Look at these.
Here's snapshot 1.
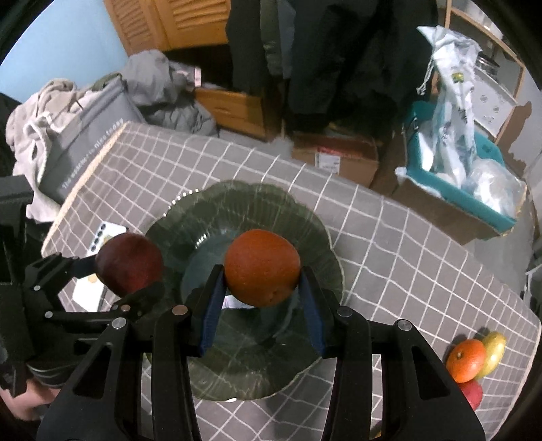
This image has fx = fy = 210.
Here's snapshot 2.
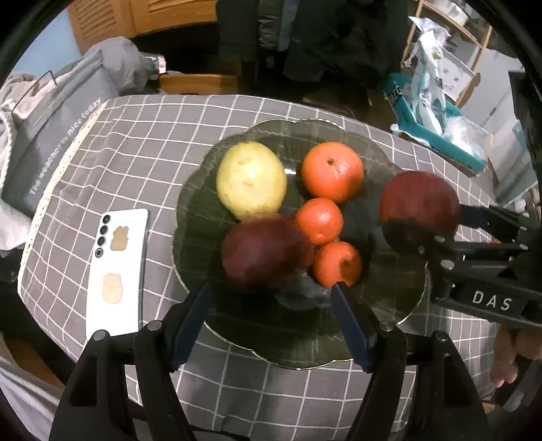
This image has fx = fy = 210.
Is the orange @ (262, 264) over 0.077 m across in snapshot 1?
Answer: Nope.
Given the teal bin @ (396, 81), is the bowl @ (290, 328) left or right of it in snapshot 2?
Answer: Left.
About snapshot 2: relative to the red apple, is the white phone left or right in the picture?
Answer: Left.
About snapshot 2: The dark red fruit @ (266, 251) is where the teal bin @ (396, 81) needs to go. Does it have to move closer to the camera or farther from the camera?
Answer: Closer.
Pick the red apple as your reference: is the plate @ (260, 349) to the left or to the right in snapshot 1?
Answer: Right.
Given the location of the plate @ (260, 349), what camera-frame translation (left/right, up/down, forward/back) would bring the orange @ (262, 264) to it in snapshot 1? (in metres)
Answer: Left: 0.002 m, then down: 0.120 m, then forward: 0.094 m.
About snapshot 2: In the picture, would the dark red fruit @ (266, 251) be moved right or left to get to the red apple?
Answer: Right.
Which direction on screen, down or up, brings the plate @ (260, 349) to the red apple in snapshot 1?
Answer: Up.
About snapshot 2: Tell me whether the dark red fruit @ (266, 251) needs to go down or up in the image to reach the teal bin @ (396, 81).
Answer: Up.
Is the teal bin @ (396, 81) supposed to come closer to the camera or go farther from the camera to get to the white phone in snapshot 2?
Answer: Closer.
